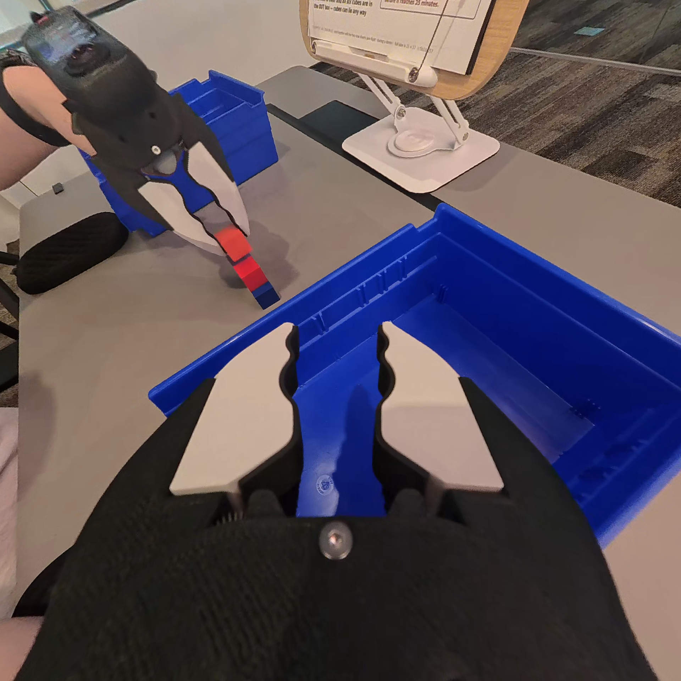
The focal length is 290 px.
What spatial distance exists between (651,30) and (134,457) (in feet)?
11.73

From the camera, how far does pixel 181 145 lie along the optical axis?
25.7 cm

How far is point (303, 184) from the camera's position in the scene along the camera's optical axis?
47.8 centimetres

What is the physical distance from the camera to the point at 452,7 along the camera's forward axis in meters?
0.26

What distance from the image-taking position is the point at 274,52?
243.0cm

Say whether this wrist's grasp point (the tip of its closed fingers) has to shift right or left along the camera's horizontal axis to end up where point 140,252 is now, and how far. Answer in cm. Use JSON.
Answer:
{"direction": "left", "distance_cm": 32.8}

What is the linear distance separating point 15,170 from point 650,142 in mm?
2295

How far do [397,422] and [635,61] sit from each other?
306.9 cm

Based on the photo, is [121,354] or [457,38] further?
[121,354]

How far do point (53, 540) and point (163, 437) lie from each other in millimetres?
335

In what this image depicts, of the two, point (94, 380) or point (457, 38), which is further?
point (94, 380)

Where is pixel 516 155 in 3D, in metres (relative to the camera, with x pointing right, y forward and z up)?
(0.258, 0.417, 0.270)

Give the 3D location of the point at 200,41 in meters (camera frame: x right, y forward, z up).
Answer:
(-1.049, 2.137, 2.238)

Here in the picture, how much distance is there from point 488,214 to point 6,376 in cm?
86.5

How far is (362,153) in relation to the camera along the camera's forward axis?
0.48 m

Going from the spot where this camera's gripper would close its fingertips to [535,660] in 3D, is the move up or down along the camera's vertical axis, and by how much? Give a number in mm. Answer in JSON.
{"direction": "down", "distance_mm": 49}

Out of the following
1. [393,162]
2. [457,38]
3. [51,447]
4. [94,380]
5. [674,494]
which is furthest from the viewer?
[393,162]

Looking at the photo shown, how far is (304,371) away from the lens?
28.1cm

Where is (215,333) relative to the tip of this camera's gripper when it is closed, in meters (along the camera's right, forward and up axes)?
(-0.154, 0.209, 0.002)

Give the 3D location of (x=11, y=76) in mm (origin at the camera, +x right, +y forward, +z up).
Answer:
(-274, 239, 221)

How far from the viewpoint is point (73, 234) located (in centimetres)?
49.8

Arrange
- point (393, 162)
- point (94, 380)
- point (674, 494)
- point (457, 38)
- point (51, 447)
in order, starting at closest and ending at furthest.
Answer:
point (674, 494) → point (457, 38) → point (51, 447) → point (94, 380) → point (393, 162)

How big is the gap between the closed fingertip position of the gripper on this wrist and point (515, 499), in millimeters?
101

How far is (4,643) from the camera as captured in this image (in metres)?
0.21

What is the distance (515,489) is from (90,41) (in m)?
0.27

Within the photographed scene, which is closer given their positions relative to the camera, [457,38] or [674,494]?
[674,494]

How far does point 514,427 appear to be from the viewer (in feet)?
0.25
